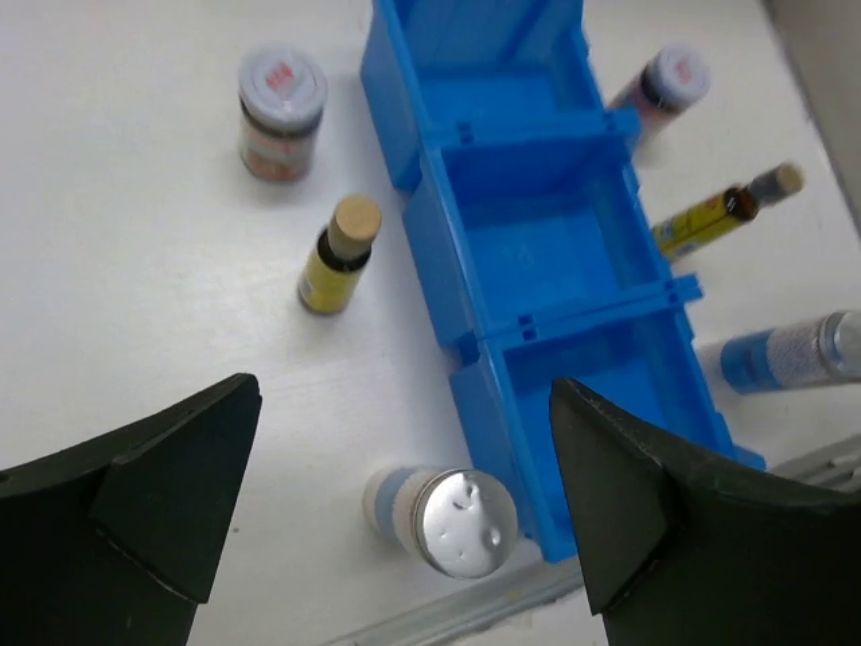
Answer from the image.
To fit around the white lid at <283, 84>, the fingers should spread 0.06 meters.
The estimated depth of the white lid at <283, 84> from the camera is 0.37 meters.
